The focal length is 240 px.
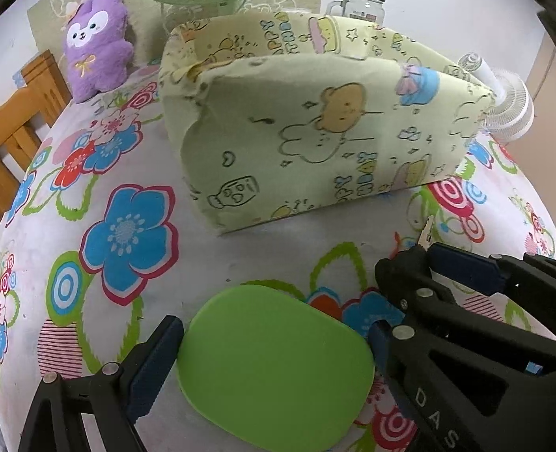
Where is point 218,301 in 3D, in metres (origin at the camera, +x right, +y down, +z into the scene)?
(-0.028, 0.035, 0.107)

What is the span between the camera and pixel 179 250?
0.139m

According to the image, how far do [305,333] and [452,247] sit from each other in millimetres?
102

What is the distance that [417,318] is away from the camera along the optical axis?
2.76 inches

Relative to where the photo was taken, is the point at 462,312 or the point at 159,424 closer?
the point at 462,312

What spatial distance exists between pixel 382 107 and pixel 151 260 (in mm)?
149

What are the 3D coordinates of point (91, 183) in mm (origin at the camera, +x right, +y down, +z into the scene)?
(-171, -45, 173)

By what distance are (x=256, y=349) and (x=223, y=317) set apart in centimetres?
2.1

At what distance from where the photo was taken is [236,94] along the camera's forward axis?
0.066 m

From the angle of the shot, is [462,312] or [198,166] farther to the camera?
[198,166]

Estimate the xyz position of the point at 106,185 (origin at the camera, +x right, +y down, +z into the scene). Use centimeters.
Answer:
(-14.8, -3.9, 17.0)

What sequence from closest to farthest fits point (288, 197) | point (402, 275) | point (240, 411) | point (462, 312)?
point (462, 312), point (240, 411), point (402, 275), point (288, 197)

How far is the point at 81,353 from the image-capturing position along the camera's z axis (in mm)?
99

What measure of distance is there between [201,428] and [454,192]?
254 mm

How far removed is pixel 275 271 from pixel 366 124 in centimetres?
9.0

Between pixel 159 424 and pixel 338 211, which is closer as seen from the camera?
pixel 159 424

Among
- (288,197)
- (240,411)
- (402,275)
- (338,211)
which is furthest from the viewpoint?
(338,211)

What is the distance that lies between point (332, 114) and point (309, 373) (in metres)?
0.107

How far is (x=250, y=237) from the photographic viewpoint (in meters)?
0.143

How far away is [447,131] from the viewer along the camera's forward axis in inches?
4.36

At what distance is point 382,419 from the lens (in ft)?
0.291

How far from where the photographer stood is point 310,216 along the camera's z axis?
0.151 m

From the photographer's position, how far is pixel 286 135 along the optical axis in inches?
3.53
